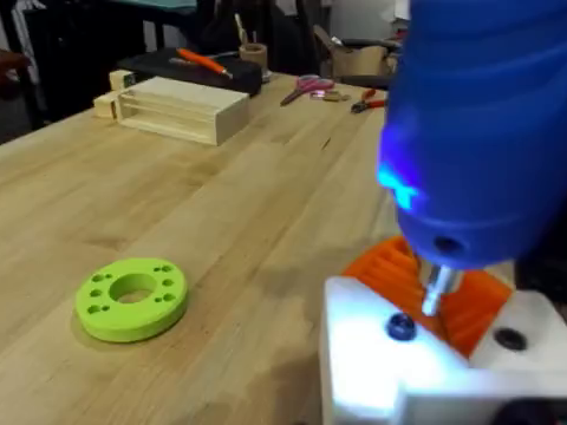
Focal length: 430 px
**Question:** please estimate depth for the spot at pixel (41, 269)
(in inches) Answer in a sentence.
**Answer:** The estimated depth of the spot at pixel (41, 269) from the camera is 16.5 in.

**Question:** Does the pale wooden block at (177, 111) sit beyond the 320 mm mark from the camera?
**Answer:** yes

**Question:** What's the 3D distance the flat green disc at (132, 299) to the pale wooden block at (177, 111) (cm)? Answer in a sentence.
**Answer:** Taking depth into account, the flat green disc at (132, 299) and the pale wooden block at (177, 111) are 38.1 cm apart.

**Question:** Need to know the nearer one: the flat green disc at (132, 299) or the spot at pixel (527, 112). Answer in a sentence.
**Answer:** Out of the flat green disc at (132, 299) and the spot at pixel (527, 112), closest to the camera is the spot at pixel (527, 112).

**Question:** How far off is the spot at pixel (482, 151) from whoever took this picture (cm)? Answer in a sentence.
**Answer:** In this image, the depth of the spot at pixel (482, 151) is roughly 9.4 cm.

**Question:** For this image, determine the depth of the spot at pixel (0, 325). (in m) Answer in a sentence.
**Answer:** The camera sees the spot at pixel (0, 325) at a depth of 0.360 m.

